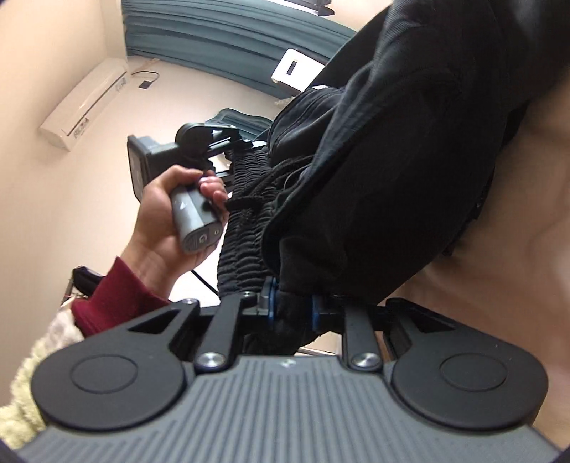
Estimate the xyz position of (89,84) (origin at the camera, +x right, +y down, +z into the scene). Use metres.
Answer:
(-1.584, -1.077, 1.436)

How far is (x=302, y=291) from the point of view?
106mm

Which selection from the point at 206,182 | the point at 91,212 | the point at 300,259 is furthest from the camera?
the point at 91,212

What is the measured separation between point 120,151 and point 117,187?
0.917 feet

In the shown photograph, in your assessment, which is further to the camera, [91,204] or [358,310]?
[91,204]

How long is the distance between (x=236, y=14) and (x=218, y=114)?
748 millimetres

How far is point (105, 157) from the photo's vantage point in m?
1.449

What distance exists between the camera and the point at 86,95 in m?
1.397

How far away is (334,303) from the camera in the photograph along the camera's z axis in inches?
3.80

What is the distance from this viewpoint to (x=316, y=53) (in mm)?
1525

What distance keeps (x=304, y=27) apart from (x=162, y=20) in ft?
3.667

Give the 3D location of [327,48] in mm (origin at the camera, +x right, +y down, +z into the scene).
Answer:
(248, -1136, 1475)

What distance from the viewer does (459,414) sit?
33mm

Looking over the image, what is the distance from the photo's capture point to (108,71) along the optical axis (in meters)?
1.521

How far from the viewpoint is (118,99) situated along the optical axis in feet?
5.366

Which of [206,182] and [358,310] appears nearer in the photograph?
[358,310]

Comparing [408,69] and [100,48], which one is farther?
[100,48]

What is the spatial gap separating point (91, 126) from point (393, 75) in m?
2.190

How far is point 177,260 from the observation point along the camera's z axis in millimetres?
278

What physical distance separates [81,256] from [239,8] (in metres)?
1.859

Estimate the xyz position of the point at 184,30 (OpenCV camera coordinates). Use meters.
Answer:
(-0.799, -1.448, 1.507)

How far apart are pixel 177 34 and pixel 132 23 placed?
1.572 feet

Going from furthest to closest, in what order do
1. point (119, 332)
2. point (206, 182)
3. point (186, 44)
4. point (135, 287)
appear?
point (186, 44) → point (206, 182) → point (135, 287) → point (119, 332)
